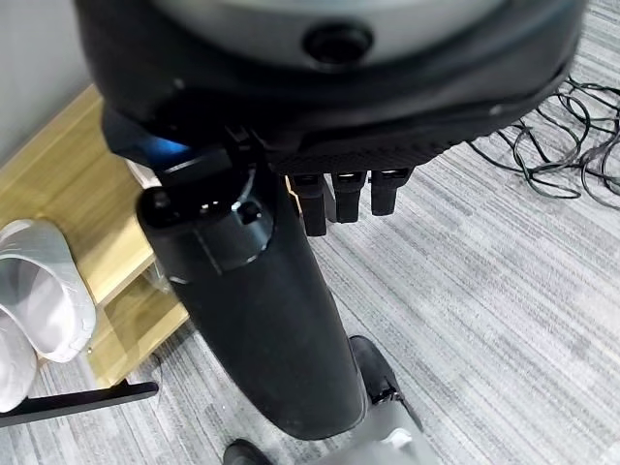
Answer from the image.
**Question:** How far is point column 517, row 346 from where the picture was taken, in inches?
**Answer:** 19.0 inches.

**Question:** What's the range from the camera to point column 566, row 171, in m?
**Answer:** 0.542 metres.

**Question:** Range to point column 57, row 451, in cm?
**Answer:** 61.2 centimetres.

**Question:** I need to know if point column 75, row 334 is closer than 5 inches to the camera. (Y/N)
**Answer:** N.

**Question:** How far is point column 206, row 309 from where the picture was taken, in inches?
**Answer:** 2.4 inches.

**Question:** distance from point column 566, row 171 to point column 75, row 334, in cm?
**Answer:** 81.2 centimetres.

